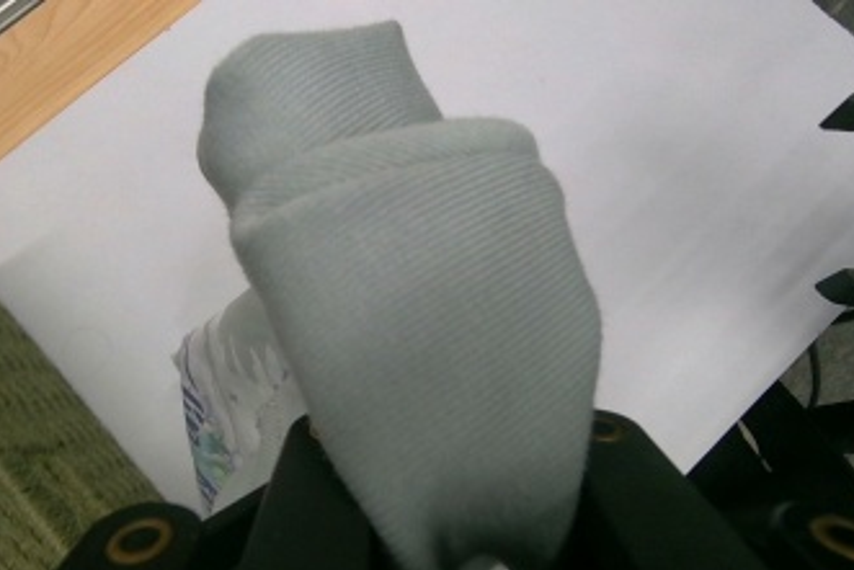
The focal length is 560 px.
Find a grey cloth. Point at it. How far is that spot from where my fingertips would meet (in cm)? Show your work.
Where the fingertips would meet: at (424, 347), depth ≈ 11.4 cm
Grey cloth: at (406, 246), depth ≈ 6.1 cm
Forward = object depth − fingertip depth = 6.1 − 11.4 = -5.3 cm
Right of the fingertips ≈ -0.6 cm
Down from the fingertips ≈ -1.4 cm
Straight-line distance = √(forward² + right² + down²) = √((-5.3)² + (-0.6)² + (-1.4)²) = 5.5 cm
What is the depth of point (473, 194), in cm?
6.1
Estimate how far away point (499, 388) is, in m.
0.063
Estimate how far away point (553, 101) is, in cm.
42.3
